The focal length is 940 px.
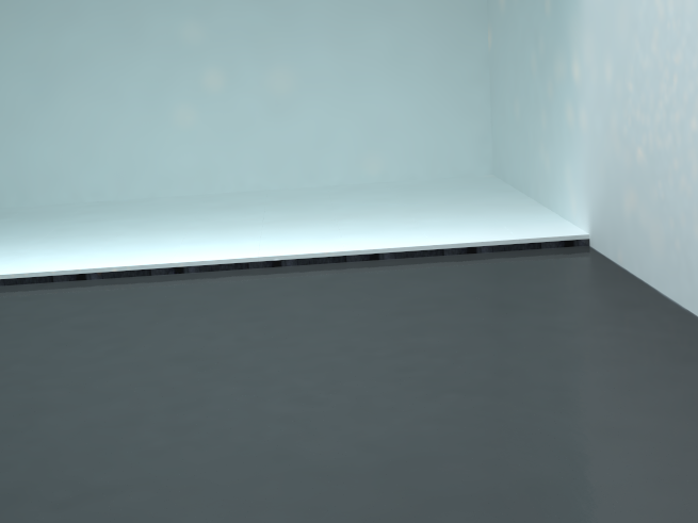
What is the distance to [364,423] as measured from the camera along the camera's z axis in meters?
2.80

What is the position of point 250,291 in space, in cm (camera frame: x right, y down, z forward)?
(-45, 14, 436)

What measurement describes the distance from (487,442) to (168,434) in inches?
36.2

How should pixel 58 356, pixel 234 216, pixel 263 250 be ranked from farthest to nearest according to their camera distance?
pixel 234 216, pixel 263 250, pixel 58 356

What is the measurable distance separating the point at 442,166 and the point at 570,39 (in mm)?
2257

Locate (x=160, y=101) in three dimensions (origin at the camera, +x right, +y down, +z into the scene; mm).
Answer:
(-1385, -1173, 6829)

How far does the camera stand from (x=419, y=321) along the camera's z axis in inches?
148

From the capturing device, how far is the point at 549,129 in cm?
546

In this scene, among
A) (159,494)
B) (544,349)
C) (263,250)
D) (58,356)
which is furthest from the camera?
(263,250)

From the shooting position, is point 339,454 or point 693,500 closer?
point 693,500

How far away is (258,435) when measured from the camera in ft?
9.03

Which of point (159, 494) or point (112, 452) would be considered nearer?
point (159, 494)

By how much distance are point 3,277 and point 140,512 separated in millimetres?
2759

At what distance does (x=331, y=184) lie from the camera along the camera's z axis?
7049 millimetres

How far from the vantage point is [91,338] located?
3770mm

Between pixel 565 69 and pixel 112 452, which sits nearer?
pixel 112 452

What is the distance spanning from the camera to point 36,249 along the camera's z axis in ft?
17.4

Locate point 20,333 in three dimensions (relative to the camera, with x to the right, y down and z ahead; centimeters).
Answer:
(-136, 30, 388)

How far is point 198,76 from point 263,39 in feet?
1.79

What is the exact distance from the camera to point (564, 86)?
5095 mm

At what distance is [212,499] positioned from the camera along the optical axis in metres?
2.38

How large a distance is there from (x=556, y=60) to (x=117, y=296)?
2681 mm

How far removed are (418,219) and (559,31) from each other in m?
1.31
